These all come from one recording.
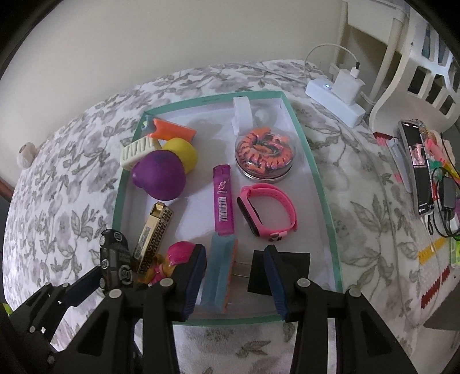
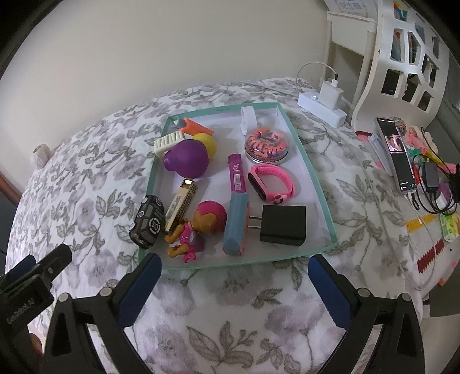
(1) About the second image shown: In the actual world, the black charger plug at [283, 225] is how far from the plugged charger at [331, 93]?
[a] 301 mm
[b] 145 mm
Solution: a
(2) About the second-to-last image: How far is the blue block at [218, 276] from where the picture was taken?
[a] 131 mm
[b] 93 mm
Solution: a
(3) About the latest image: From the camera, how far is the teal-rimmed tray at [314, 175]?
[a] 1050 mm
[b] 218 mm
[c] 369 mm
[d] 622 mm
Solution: b
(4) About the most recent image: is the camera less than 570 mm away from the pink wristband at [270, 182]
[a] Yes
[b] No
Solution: a
